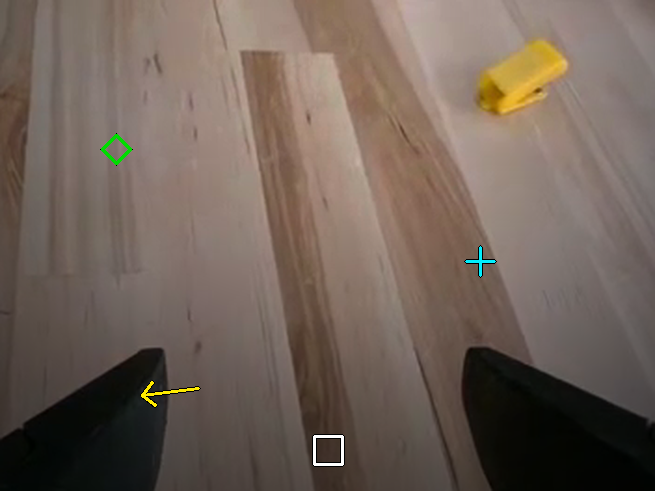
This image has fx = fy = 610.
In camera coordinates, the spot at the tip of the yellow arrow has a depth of 0.085 meters.
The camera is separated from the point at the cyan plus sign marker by 0.241 meters.
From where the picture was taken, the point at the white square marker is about 0.185 meters away.
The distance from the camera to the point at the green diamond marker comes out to 0.228 meters.
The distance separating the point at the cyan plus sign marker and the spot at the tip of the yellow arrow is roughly 0.179 meters.
